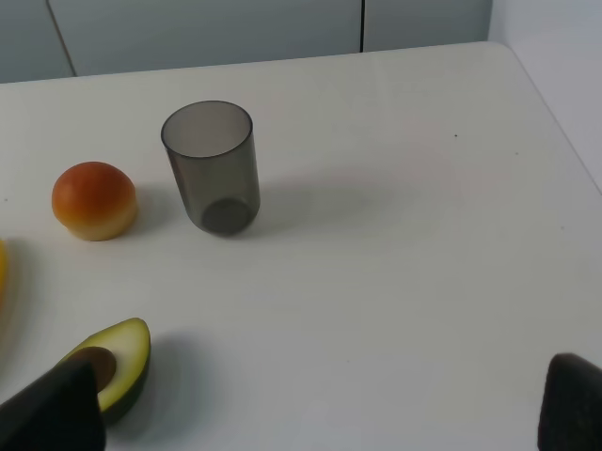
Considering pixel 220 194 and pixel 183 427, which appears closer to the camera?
pixel 183 427

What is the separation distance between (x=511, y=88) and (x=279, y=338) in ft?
1.25

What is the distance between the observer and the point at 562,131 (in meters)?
0.55

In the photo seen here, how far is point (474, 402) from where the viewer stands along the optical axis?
0.38 metres

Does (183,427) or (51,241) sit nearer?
(183,427)

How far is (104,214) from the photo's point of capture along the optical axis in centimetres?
46.1

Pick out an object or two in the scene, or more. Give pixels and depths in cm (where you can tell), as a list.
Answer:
- banana [3, 273]
- cup [211, 167]: 40.6 cm
- fruit [95, 200]: 45.5 cm
- avocado [118, 362]: 37.1 cm

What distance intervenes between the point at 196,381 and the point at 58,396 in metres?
0.30

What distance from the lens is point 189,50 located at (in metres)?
0.76

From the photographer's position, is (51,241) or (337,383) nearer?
(337,383)

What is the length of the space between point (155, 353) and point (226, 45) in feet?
1.58

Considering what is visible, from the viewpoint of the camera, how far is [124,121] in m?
0.59

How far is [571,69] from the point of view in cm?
53.2

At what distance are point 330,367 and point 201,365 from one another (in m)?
0.09

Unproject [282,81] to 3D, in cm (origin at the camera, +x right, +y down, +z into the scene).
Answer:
(-1.8, -16.4, 62.8)

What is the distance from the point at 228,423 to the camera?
0.38 metres

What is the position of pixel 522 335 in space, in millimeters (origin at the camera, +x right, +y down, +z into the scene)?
(160, 76, 410)

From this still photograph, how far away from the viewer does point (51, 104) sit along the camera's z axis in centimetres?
61.2
